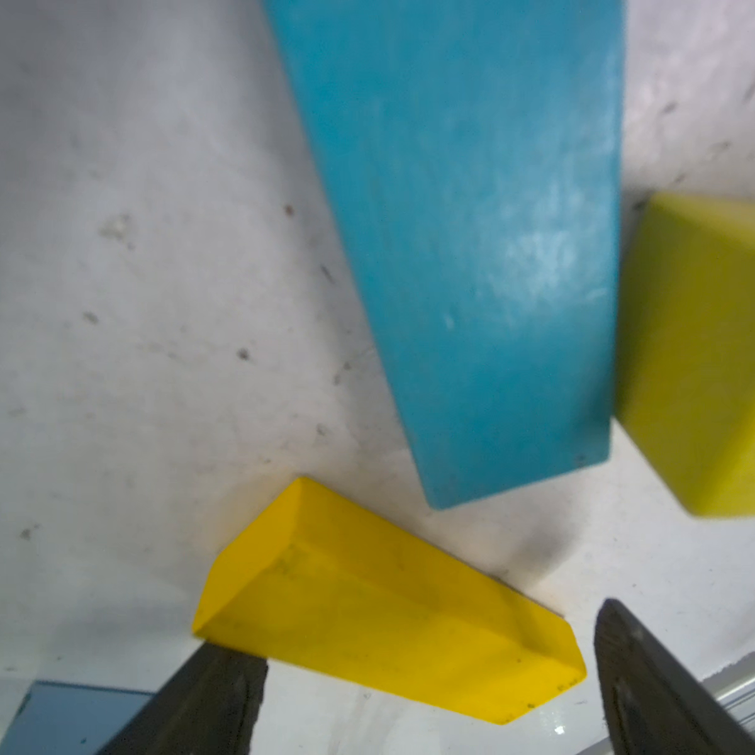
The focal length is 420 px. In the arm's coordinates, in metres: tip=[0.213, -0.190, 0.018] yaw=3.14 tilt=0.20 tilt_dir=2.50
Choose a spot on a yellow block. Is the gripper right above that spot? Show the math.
Yellow block: pixel (370, 607)
Where the gripper would land: (419, 618)
Error right in the picture ≈ -0.009 m
Error up in the picture ≈ 0.025 m
Picture right, in the arm's axes = (cos(yaw), sin(yaw)) = (cos(3.14), sin(3.14)) = (-1.000, 0.002)
Picture up, in the arm's axes = (-sin(yaw), cos(yaw)) = (-0.002, -1.000)
Move = error right · picture right + error up · picture up = -0.009 · (-1.000, 0.002) + 0.025 · (-0.002, -1.000) = (0.009, -0.025) m
Goal = tip + move = (0.213, -0.190) + (0.009, -0.025) = (0.222, -0.215) m
Distance to move = √(0.009² + (-0.025)²) = 0.027 m
Lined up (within 0.02 m)? 0.027 ≥ 0.02, so no
